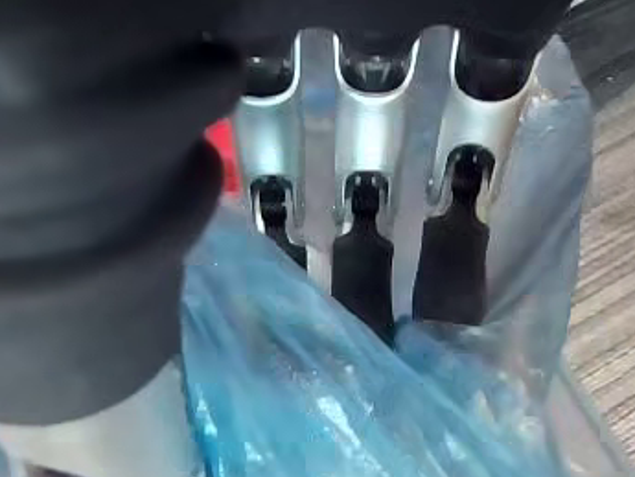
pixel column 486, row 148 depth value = 12 cm
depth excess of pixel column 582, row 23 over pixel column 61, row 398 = 62 cm
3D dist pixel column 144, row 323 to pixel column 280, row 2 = 4 cm
